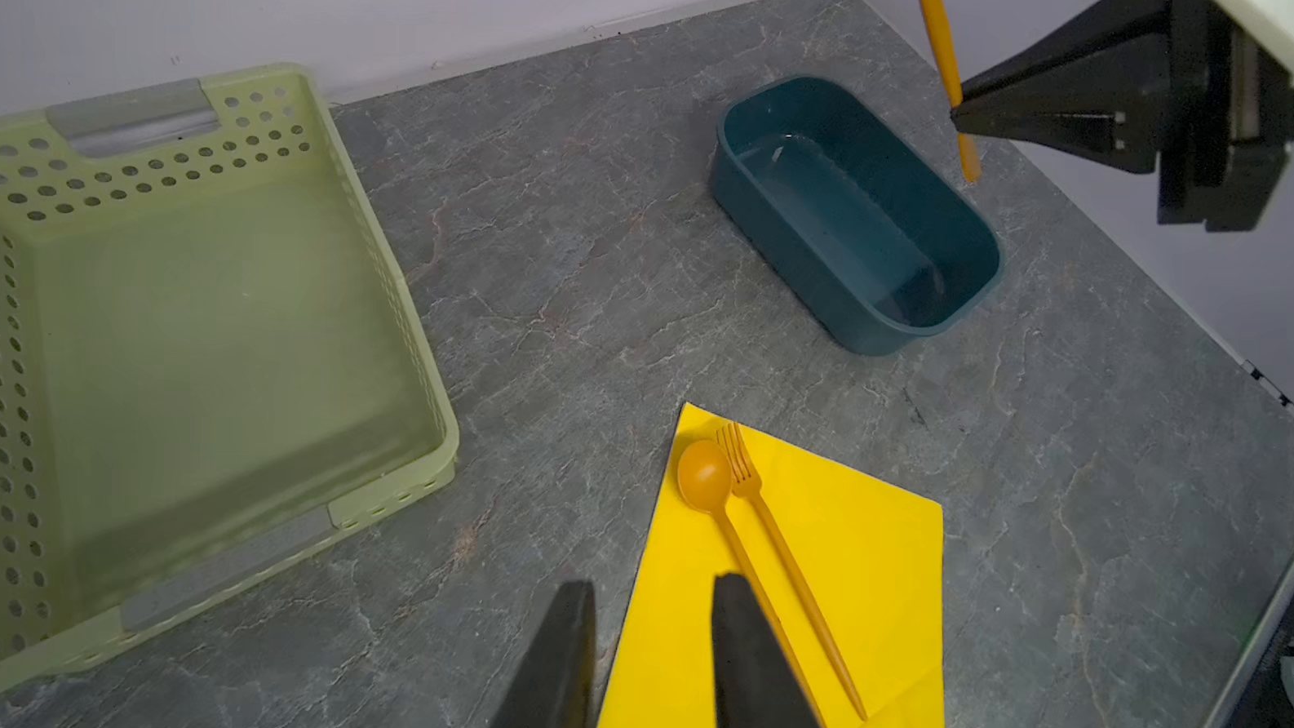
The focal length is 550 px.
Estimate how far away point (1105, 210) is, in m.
0.599
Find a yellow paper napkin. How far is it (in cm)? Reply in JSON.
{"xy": [865, 532], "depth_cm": 38.6}
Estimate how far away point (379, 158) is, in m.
0.460
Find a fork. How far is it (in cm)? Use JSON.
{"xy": [745, 477], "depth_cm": 38.6}
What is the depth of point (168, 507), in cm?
31.5
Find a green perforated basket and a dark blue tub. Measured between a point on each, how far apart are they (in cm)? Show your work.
Green perforated basket: pixel (174, 402), depth ≈ 34.0 cm
Dark blue tub: pixel (875, 242), depth ≈ 52.0 cm
Difference in the image plane ≈ 52.0 cm
Depth difference = 52.0 − 34.0 = 18.0 cm
Total distance = √(difference in the image plane² + depth difference²) = √(52.0² + 18.0²) = 55.0 cm
